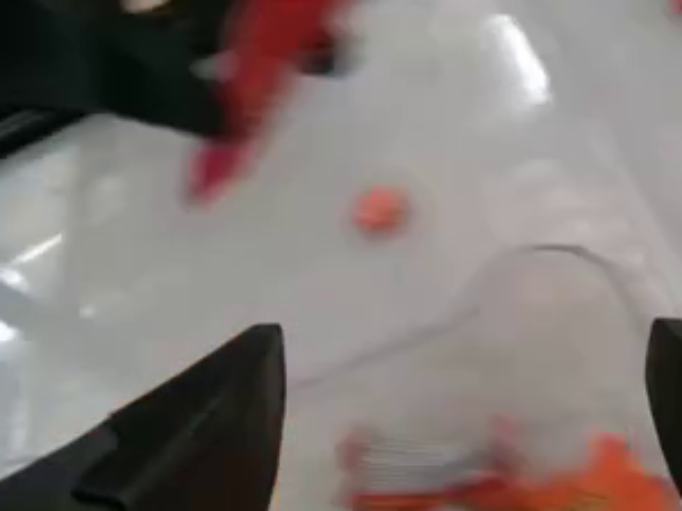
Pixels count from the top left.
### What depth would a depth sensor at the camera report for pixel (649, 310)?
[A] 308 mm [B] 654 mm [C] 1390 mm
A

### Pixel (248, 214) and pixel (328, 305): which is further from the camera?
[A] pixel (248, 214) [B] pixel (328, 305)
A

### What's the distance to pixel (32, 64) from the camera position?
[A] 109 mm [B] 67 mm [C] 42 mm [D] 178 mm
D

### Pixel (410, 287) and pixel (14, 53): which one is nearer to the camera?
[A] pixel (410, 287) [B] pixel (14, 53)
B

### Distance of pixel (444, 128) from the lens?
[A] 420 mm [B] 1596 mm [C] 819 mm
A

